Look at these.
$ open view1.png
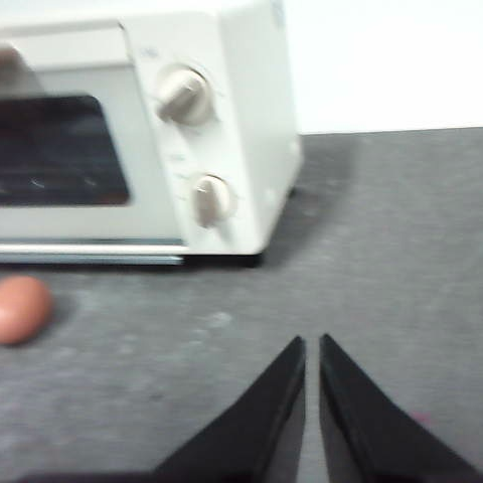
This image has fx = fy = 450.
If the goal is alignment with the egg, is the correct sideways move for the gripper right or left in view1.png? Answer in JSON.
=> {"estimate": "left"}
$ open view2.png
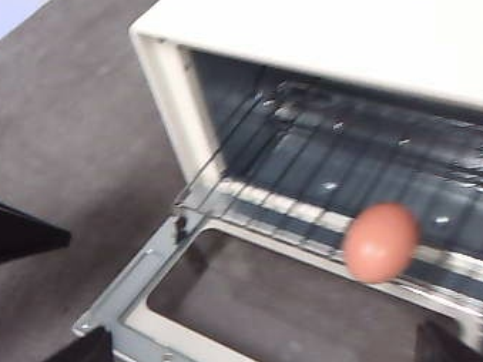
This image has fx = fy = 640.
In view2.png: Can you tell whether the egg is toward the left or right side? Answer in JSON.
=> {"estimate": "right"}
